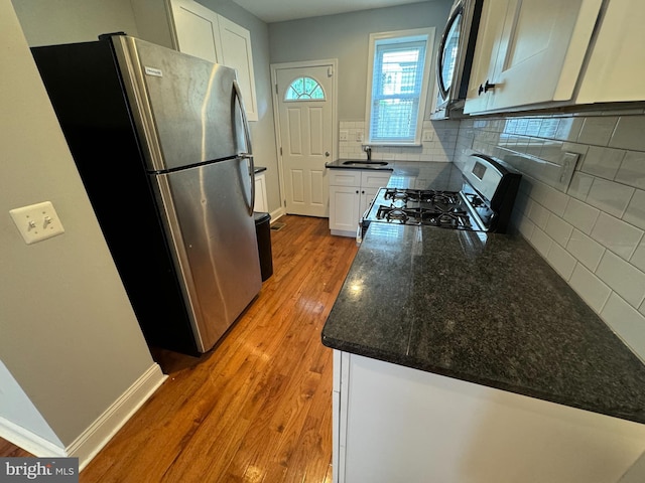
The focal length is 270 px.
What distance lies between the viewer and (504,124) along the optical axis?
1457 millimetres

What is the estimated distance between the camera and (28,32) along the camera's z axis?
1513mm

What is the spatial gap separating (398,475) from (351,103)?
358 centimetres

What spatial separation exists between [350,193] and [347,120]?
41.4 inches

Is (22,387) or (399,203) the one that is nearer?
(22,387)

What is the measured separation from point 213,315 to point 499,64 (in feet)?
5.96

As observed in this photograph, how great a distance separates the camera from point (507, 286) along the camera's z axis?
835 mm

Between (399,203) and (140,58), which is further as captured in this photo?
(399,203)

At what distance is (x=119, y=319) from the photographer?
49.8 inches

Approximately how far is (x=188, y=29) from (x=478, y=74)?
7.19 ft

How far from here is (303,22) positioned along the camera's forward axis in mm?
3221

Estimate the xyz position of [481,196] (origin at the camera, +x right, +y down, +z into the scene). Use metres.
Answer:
(0.82, -0.23, 1.37)

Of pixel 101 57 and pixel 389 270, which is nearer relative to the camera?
pixel 389 270

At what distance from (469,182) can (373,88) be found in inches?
83.6

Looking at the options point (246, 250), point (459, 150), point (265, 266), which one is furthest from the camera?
point (459, 150)

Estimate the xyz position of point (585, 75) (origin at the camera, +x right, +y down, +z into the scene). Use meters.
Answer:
(0.47, -0.30, 0.48)

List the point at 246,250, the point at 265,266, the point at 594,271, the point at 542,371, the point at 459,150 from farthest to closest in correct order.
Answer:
the point at 459,150 > the point at 265,266 > the point at 246,250 > the point at 594,271 > the point at 542,371

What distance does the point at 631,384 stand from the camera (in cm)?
53

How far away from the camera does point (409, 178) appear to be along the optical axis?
7.82 ft

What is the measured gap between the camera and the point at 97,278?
3.77ft

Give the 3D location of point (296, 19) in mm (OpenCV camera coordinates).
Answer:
(-311, -2687, 3219)

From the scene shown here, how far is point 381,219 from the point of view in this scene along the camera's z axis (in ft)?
4.45

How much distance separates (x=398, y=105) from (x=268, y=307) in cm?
282
